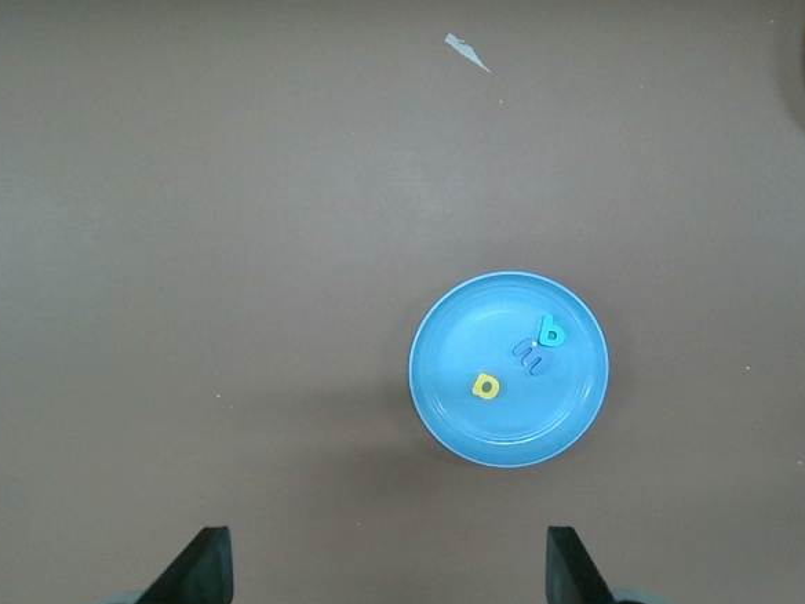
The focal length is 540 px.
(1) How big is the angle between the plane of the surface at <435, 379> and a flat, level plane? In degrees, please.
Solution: 19
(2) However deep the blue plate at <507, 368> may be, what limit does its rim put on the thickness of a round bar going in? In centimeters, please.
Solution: 18.4
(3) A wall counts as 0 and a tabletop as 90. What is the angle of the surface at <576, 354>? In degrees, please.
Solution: 77
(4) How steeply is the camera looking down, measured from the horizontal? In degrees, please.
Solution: 86
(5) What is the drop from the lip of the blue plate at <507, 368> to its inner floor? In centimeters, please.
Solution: 1.6
